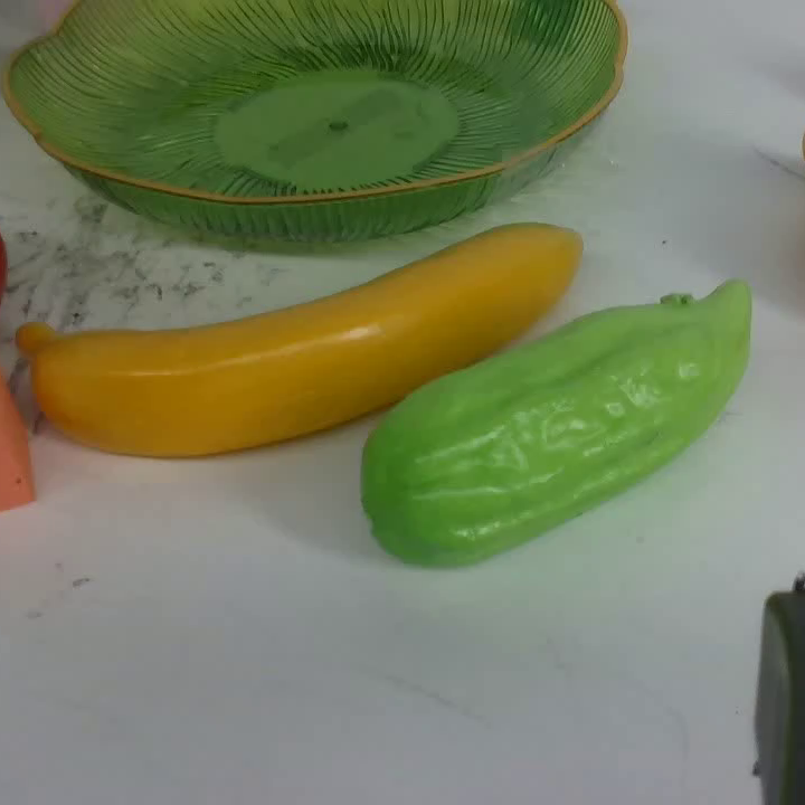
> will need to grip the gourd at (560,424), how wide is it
1.8 inches
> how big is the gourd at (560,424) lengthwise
4.6 inches
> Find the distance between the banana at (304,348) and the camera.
11.3 inches
